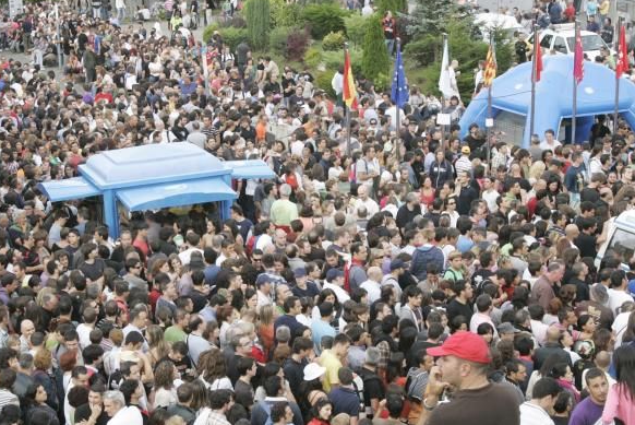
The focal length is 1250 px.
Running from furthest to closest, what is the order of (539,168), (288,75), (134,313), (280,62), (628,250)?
(280,62), (288,75), (539,168), (628,250), (134,313)

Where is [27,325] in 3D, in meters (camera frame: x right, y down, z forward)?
(-2.67, 1.03, 11.35)

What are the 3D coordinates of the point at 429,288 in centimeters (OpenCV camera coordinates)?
(115, 79, 1287)

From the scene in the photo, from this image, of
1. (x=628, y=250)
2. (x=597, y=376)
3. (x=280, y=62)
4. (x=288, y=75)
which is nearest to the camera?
(x=597, y=376)

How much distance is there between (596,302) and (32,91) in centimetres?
1836

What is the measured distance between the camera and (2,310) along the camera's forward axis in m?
11.7

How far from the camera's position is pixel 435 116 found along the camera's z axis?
24.7 meters

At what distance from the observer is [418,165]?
20.6m

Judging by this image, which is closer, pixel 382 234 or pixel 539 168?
pixel 382 234

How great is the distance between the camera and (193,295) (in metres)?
12.8

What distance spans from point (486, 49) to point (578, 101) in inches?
321

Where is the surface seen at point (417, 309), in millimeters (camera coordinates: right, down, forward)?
(972, 948, 12195)

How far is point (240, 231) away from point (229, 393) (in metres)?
6.61

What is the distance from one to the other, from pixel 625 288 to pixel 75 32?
28226 millimetres

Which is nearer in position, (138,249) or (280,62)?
(138,249)

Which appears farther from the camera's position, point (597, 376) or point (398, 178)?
point (398, 178)

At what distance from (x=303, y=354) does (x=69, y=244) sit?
566 cm

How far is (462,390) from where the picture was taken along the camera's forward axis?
243 inches

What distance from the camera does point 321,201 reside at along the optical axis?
17396mm

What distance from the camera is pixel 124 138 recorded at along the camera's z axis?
22.2 meters

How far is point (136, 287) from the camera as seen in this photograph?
13.0 metres

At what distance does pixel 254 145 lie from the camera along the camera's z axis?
23114 millimetres

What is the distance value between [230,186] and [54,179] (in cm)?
379
